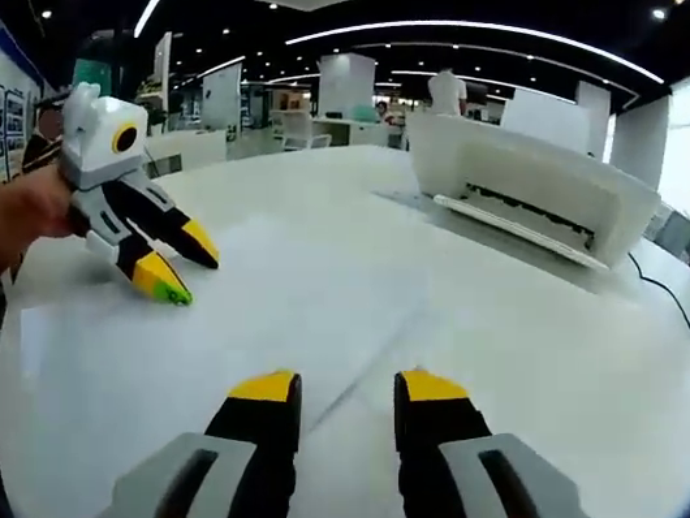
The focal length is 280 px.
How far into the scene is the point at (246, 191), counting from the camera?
approximately 43.2cm
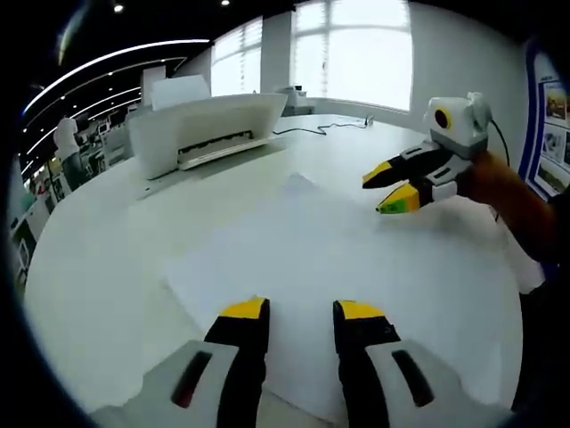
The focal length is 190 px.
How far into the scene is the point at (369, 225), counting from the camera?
approximately 20.6cm
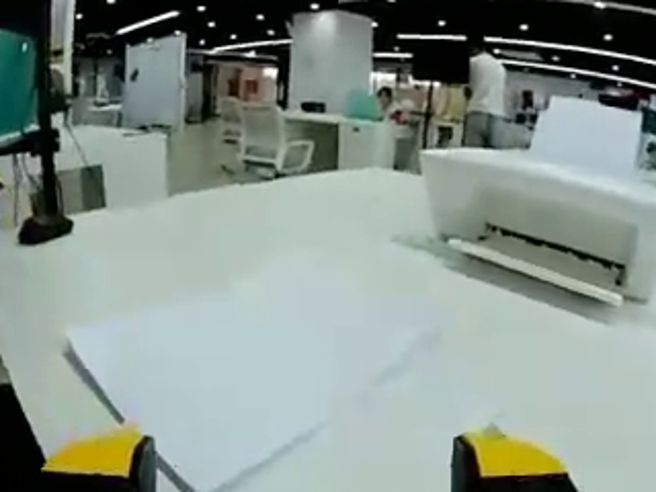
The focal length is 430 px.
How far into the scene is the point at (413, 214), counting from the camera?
approximately 85.2cm
